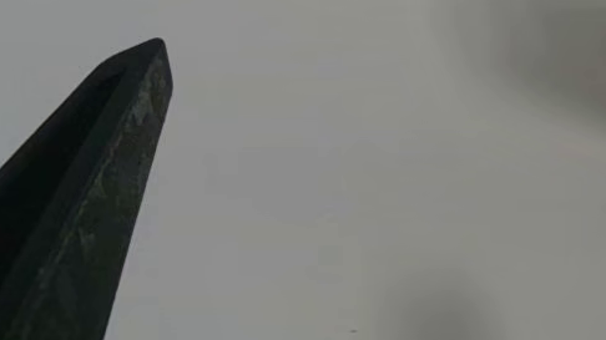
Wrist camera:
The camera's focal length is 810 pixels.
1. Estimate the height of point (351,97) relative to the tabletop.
roughly 0.0 centimetres
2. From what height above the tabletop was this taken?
roughly 18.0 centimetres
